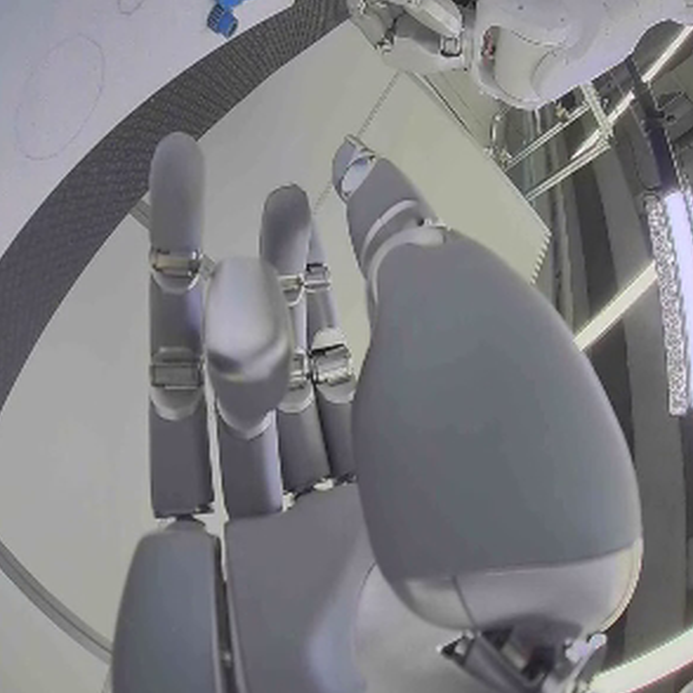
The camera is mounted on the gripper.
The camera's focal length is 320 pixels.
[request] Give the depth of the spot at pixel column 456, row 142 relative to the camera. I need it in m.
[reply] 1.229 metres
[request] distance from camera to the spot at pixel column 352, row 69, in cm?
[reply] 119.1 centimetres
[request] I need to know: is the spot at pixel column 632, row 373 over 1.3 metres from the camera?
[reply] yes
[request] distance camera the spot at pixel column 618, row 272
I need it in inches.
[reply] 75.8 inches
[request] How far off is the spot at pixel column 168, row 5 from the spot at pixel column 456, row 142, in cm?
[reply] 135.2 centimetres
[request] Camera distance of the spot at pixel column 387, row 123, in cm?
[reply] 126.1 centimetres
